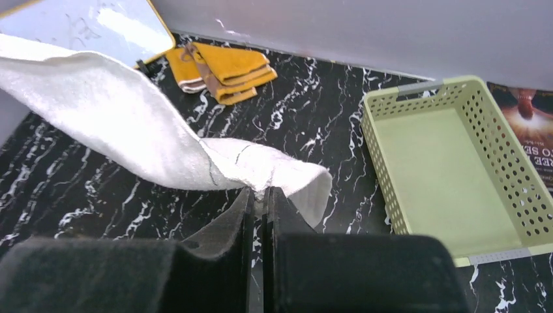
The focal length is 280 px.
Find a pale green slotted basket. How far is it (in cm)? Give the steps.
Location: (467, 197)
Opposite edges: (442, 81), (474, 263)
Size in the image = √((474 - 442)² + (263 - 81)²) = 185 px
Real size ≈ 29.8 cm
Distance from the camera = focal length · real size / size in the image = 280 · 29.8 / 185 = 45.1 cm
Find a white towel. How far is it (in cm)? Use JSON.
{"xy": [94, 98], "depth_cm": 18.1}
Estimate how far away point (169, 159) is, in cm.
18.5
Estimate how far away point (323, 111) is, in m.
0.582
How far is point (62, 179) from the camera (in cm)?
56.6
